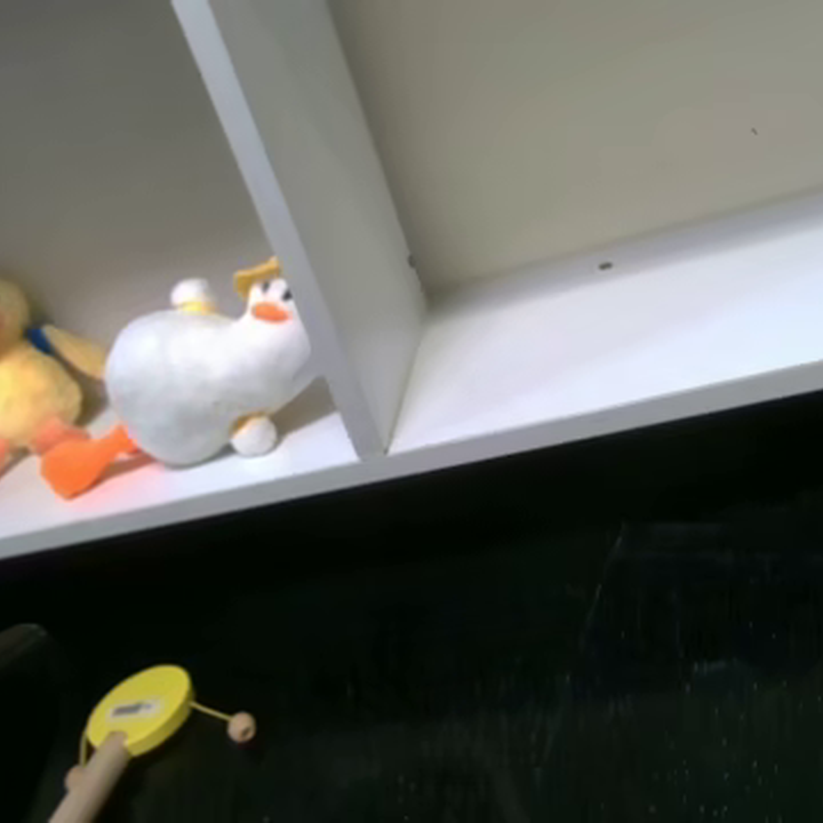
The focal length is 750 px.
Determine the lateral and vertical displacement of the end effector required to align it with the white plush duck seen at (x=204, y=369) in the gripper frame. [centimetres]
left: 10.2 centimetres and down: 6.9 centimetres
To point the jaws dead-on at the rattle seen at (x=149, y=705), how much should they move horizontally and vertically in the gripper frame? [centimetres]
left: 12.9 centimetres and down: 21.1 centimetres
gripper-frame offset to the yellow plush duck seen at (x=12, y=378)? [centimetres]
left: 24.8 centimetres, down: 11.6 centimetres and forward: 32.6 centimetres
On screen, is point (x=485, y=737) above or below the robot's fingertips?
below
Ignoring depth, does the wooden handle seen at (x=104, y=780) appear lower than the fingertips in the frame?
yes
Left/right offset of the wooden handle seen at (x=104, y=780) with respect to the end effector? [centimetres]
left: 13.5 centimetres
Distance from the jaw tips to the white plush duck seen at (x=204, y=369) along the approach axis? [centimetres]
about 23.7 centimetres
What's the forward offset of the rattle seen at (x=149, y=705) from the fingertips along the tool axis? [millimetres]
about 169 millimetres
